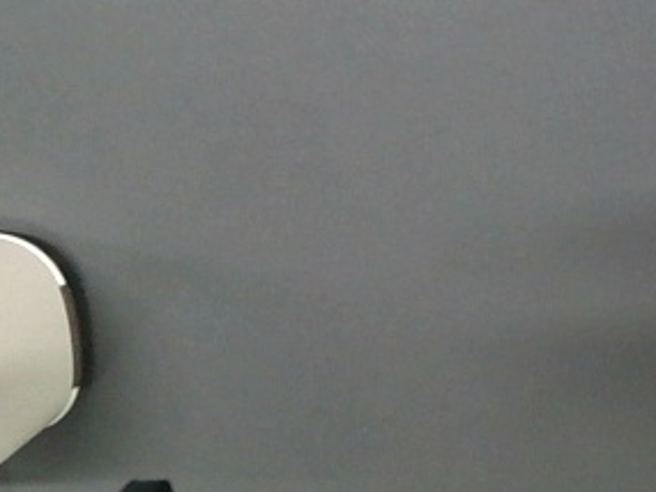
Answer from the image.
Tell me how far into the scene the surface at (203, 180) sits, measured from the camera. Reply in plain English.

0.57 m.

delta depth the surface at (270, 394) vs the surface at (351, 1)? Reply in plain English.

The surface at (270, 394) is farther by 0.08 m.

Next, the distance between the surface at (270, 394) and the surface at (641, 380). Reply in plain English.

Just about 0.24 m.

How far does the camera sit from the surface at (130, 196)? Reply in plain English.

Looks like 0.59 m.

Tell me how far into the scene the surface at (394, 219) sits, measured from the camera. Reply in plain English.

Approximately 0.55 m.

is the surface at (641, 380) closer than 1.3 m to the camera
(Y/N)

Y

What's the depth of the surface at (203, 235) in this frame? Reply in plain English.

The camera is 0.58 m from the surface at (203, 235).

